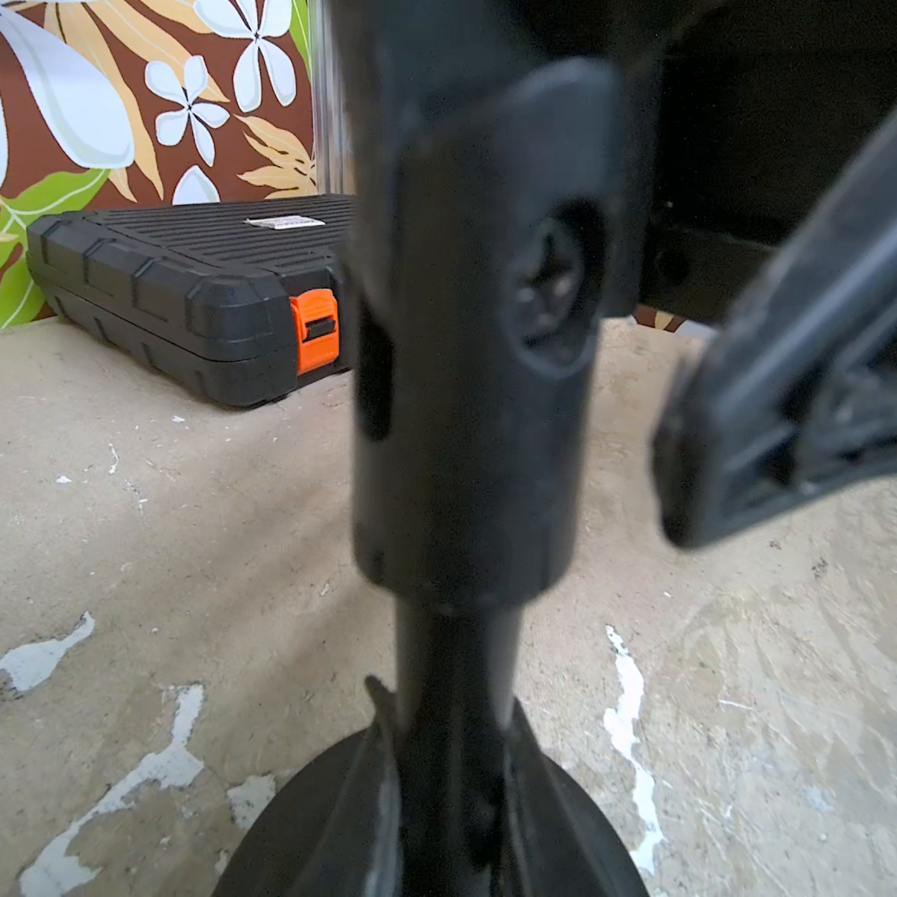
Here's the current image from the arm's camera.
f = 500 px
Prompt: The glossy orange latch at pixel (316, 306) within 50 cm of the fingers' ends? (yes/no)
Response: Yes

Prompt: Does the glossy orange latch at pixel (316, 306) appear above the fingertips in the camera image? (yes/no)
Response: Yes

